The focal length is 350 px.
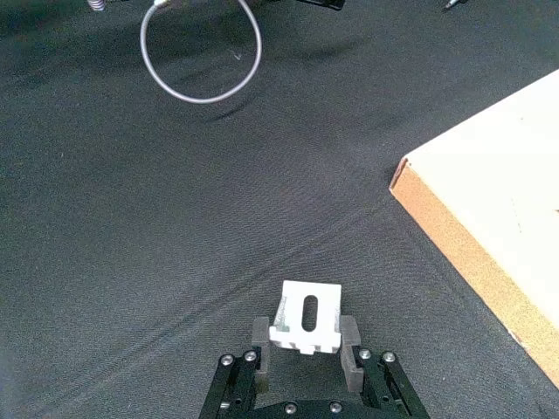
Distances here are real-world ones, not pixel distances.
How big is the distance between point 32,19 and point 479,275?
0.44 m

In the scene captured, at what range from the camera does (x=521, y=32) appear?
0.32 metres

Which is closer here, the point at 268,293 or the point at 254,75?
the point at 268,293

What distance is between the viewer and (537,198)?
237 millimetres

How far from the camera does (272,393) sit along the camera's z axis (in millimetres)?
191

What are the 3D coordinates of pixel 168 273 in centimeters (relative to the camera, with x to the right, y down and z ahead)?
(-7.1, 4.1, 22.2)

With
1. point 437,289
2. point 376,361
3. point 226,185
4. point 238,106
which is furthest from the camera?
point 238,106

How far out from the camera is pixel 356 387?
0.14m

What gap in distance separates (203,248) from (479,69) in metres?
0.28

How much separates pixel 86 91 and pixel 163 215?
145 mm

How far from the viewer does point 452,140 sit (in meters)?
0.22

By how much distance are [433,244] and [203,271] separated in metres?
0.15

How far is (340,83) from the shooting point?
0.952ft

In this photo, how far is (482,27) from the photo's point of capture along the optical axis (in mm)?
319

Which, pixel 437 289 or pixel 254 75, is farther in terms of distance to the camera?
pixel 254 75

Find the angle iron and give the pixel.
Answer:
(306, 320)

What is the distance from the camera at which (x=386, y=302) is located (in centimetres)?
21.1

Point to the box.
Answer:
[489,201]

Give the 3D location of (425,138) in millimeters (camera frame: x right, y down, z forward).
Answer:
(114, -56, 265)
